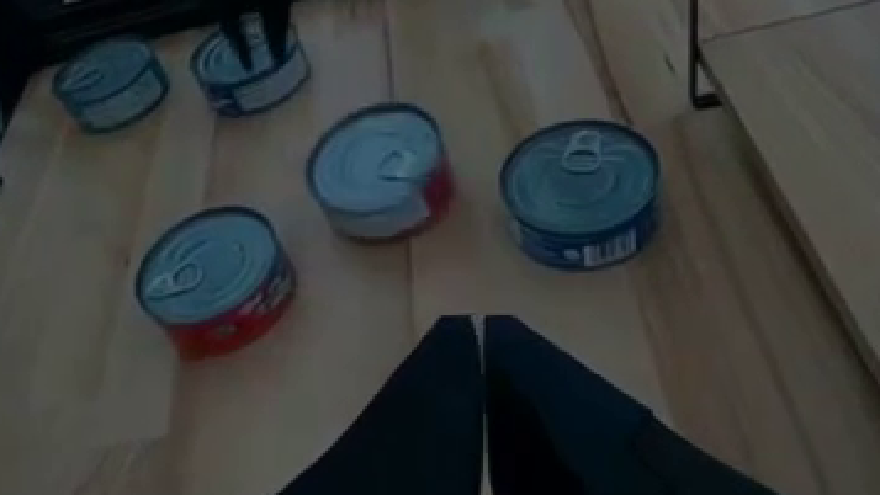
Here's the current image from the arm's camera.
Which side should I shove the blue-labelled tin near x=109, y=84 from, right or left, so it slides out of the frame across the more distant side edge? Answer: Left.
If the blue-labelled tin near x=109, y=84 slid sideways at a constant speed, which way, left or right, would get it out of the photo sooner? Answer: Left.
